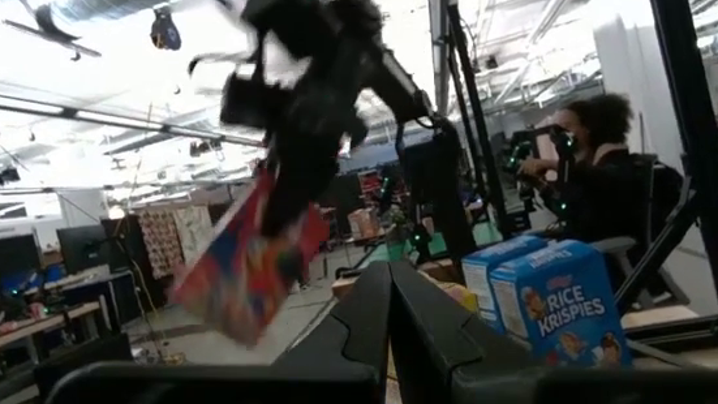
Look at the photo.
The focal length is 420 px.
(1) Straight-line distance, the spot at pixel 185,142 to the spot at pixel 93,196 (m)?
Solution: Around 1.3 m, point to point.
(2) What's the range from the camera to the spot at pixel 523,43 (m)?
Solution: Its depth is about 5.2 m.
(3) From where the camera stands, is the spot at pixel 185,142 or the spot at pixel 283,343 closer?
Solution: Pretty sure it's the spot at pixel 283,343.
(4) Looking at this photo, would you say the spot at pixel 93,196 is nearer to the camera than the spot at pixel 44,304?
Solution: no
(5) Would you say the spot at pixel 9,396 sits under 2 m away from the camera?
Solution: no
